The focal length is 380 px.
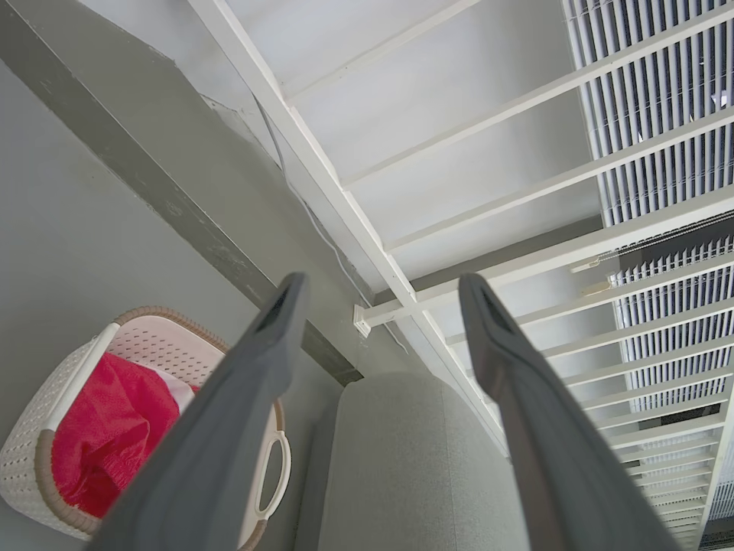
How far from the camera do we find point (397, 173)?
100.2 centimetres

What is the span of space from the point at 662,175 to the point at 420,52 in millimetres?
583

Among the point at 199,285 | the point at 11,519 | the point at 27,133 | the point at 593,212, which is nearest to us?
the point at 11,519

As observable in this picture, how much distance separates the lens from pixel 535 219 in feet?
3.548

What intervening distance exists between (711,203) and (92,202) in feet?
3.782

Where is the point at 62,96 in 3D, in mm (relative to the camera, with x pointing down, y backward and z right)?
(-255, -512, -436)

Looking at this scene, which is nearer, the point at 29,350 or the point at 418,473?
the point at 29,350

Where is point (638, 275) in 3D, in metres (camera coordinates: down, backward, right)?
(0.001, -0.987, 0.732)

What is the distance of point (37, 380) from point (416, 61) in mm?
863

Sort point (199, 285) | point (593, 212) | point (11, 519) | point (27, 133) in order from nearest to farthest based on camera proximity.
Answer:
point (11, 519) < point (27, 133) < point (199, 285) < point (593, 212)

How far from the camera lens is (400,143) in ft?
3.111

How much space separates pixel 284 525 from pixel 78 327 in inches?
18.25

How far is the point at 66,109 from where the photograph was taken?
524mm

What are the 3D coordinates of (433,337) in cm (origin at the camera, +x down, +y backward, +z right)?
(17.4, -107.0, 18.8)

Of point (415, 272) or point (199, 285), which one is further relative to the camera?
point (415, 272)

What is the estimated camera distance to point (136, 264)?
57.9 cm

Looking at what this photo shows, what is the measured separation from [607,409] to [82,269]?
1.590m

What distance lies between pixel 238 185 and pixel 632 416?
1.493 metres

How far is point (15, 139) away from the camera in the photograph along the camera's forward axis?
18.50 inches

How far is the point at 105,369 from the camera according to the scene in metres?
0.419

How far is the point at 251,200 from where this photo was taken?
78.5 cm

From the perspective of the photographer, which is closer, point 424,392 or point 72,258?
point 72,258

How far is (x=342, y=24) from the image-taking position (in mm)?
747
